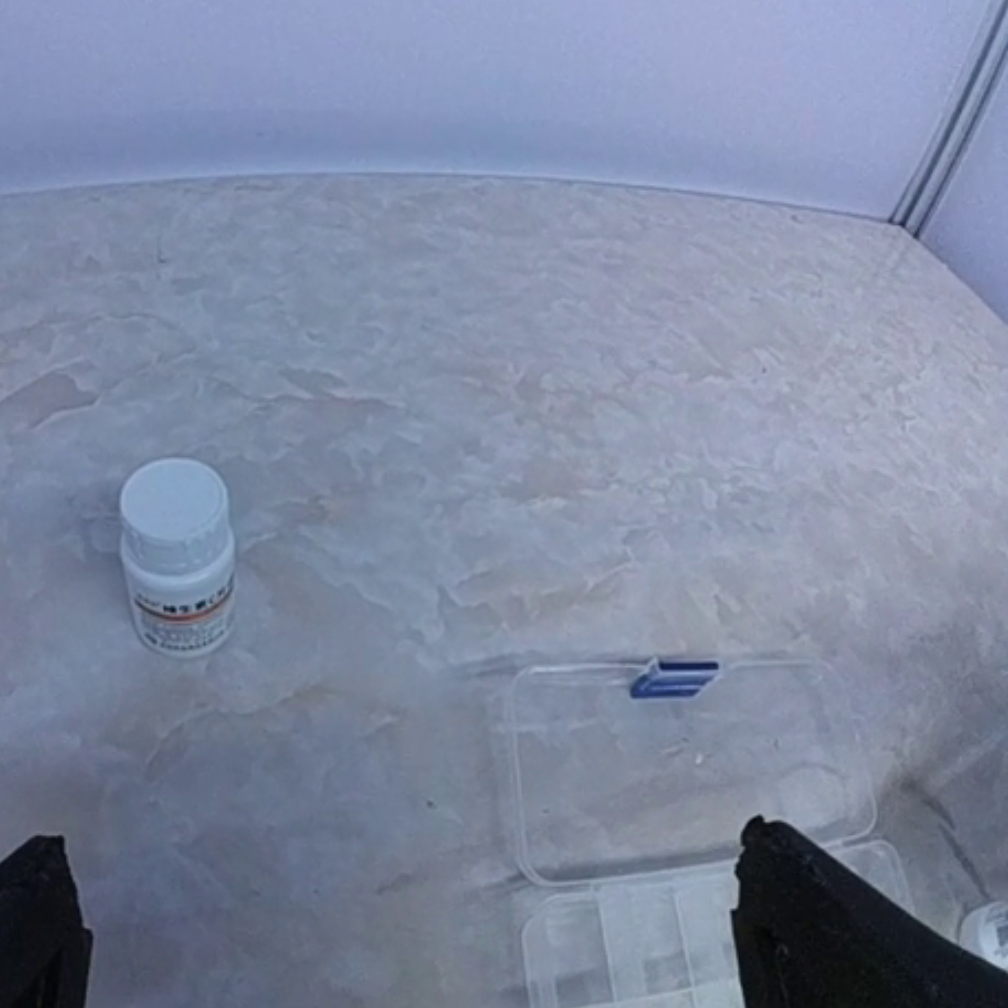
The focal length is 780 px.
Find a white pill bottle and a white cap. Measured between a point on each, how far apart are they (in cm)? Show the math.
White pill bottle: pixel (177, 538), depth: about 19.3 cm
White cap: pixel (171, 496), depth: about 20.0 cm
Gap in the image plane: about 1.1 cm
Depth gap = 20.0 - 19.3 = 0.7 cm
Distance = sqrt(gap in the image plane^2 + depth gap^2) = sqrt(1.1^2 + 0.7^2) = 1.3 cm
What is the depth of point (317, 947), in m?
0.180
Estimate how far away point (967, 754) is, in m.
0.247
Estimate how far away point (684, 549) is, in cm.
29.9
